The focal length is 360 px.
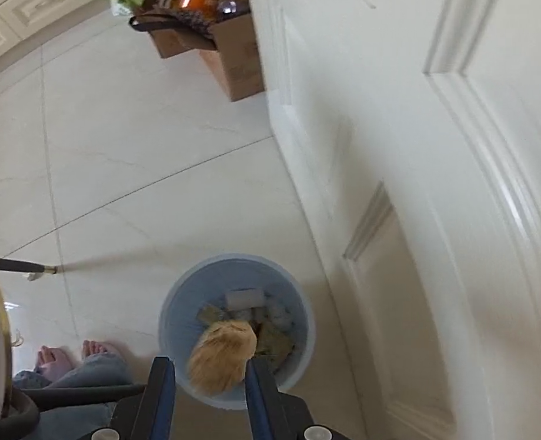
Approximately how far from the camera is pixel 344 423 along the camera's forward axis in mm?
767

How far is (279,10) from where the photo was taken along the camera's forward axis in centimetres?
45.9

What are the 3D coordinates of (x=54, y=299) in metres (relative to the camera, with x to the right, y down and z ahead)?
(-0.629, 0.219, 0.909)

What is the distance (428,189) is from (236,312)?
611 mm

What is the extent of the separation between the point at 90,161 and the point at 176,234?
1.357 ft

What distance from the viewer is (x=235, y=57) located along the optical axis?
0.895 m

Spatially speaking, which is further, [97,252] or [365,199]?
[97,252]

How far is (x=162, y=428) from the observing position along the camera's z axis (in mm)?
77

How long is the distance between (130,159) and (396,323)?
2.972ft

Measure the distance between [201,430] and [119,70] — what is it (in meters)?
1.220

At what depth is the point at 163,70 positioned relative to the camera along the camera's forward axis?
3.788ft

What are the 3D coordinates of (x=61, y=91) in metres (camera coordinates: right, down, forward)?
(-0.777, -0.536, 1.186)

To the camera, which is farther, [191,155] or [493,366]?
[191,155]

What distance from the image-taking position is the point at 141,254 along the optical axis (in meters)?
0.940

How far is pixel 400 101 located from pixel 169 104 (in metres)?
0.989

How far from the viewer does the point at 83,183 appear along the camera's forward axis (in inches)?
40.73

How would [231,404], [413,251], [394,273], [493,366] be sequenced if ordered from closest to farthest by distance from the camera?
[493,366] → [413,251] → [394,273] → [231,404]

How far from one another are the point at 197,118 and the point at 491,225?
1004 millimetres

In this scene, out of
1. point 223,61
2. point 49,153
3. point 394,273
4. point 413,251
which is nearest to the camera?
point 413,251

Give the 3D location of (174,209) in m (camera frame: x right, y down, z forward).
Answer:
(-0.261, -0.033, 0.978)

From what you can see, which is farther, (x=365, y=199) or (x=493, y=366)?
(x=365, y=199)

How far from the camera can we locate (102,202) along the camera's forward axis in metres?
1.006

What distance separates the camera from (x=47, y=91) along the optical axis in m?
1.198
